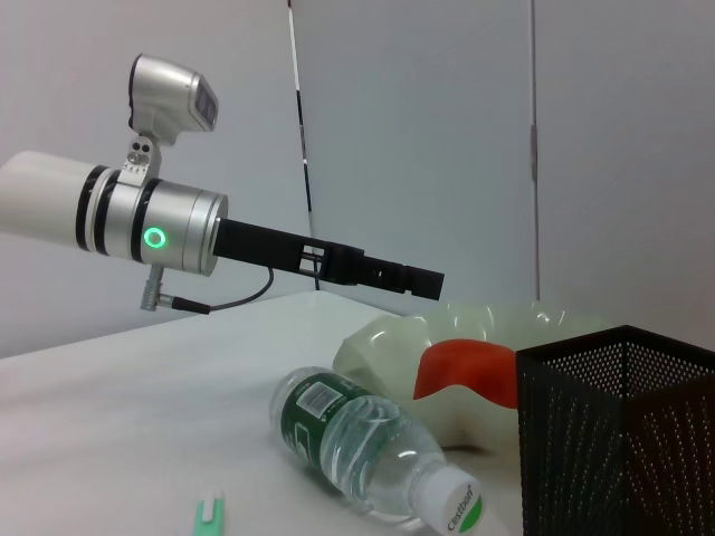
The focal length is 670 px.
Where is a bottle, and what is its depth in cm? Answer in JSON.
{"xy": [358, 441], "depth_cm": 39.3}
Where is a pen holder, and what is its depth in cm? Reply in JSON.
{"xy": [625, 436], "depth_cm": 27.8}
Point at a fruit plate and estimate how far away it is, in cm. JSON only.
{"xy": [374, 346], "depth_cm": 57.2}
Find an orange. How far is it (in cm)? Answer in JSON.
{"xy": [469, 374], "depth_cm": 44.8}
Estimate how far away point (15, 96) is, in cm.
73.5
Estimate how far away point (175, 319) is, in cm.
85.5
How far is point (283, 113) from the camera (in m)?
0.880
